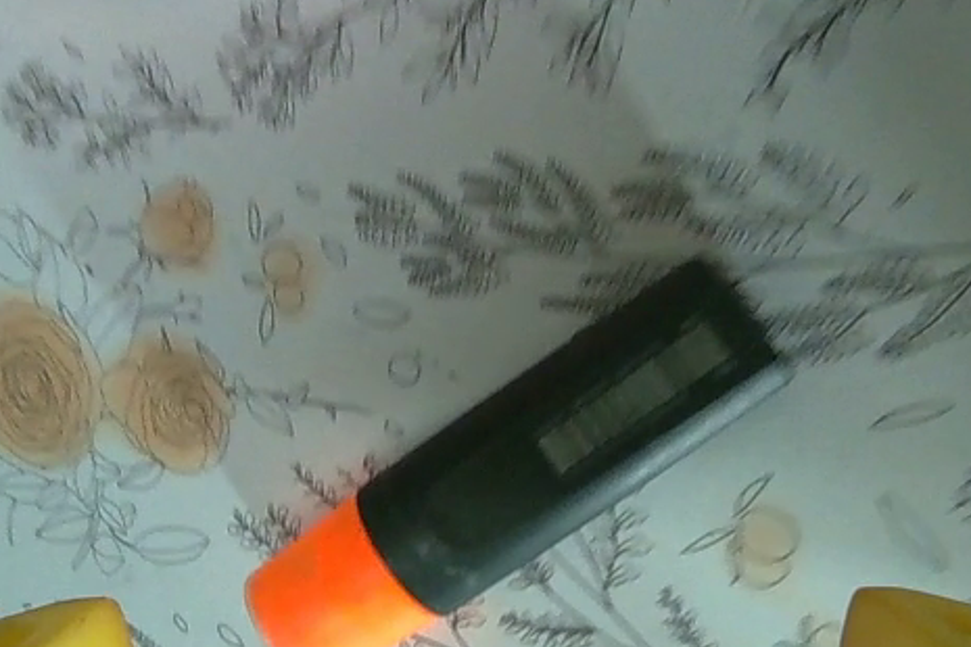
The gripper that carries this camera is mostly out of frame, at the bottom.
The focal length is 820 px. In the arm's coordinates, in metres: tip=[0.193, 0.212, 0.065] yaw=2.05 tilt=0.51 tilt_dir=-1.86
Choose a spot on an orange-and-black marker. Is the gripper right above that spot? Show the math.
Orange-and-black marker: pixel (514, 464)
Spot straight below the gripper: (580, 523)
Error right in the picture ≈ -0.010 m
Error up in the picture ≈ 0.010 m
Picture right, in the arm's axes = (cos(yaw), sin(yaw)) = (cos(2.05), sin(2.05)) = (-0.461, 0.887)
Picture up, in the arm's axes = (-sin(yaw), cos(yaw)) = (-0.887, -0.461)
Move = error right × picture right + error up × picture up = -0.010 × (-0.461, 0.887) + 0.010 × (-0.887, -0.461) = (-0.004, -0.013) m
Target = tip + move = (0.193, 0.212) + (-0.004, -0.013) = (0.189, 0.199) m
Distance to move = √((-0.004)² + (-0.013)²) = 0.014 m
Lined up (within 0.02 m)? 0.014 < 0.02, so yes
